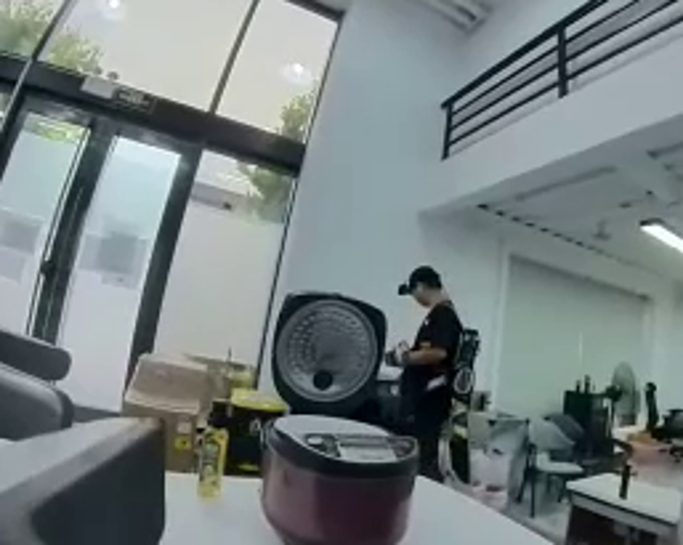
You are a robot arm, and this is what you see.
(1) From the camera's viewpoint, is the cooker at (338, 485) closer in than pixel (67, 57)? Yes or no?
Solution: yes
(2) How do pixel (97, 317) and pixel (673, 291) compare, which is closer to the camera?
Solution: pixel (97, 317)
(3) Distance from pixel (67, 57) to the cooker at (338, 485)?
Solution: 409 cm
(4) Is pixel (636, 285) at a shallower depth than pixel (195, 120)? Yes or no?
Solution: no
(5) Say the depth of pixel (248, 354).
Solution: 345 cm
